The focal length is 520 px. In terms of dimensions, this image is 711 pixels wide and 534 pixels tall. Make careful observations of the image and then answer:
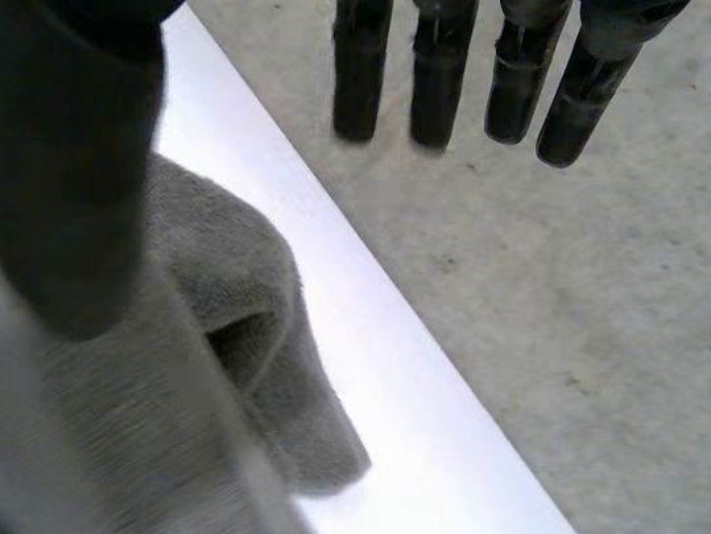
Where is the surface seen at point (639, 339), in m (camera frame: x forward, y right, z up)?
(0.576, 0.317, -0.081)

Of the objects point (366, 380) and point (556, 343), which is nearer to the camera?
point (366, 380)

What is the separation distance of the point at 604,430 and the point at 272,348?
1.640 feet

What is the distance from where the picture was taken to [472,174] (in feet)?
2.072

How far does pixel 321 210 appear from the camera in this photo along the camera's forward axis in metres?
0.647

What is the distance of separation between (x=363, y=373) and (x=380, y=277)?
20.9 centimetres

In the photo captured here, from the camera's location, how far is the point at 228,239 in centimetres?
25.1

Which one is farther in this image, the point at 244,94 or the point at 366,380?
the point at 244,94

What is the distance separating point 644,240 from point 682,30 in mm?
216

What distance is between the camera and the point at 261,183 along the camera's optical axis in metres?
0.555

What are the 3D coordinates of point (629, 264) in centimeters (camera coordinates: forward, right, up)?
(57.3, 30.3, 0.3)

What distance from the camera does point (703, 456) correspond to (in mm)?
561

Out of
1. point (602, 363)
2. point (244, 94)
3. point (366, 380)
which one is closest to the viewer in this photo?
point (366, 380)

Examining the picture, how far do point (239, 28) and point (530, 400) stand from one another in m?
0.637

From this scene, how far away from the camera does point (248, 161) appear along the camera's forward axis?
22.37 inches

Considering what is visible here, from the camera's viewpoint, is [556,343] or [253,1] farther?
[253,1]

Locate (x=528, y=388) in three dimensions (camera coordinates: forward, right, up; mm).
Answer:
(629, 210, -148)

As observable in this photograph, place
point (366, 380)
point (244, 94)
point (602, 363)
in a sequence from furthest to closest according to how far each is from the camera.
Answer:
point (244, 94) → point (602, 363) → point (366, 380)

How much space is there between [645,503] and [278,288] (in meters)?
0.564

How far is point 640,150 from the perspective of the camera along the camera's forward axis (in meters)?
0.559

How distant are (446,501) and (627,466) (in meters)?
0.290

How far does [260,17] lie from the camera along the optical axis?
72.5cm

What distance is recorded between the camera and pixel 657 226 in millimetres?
559
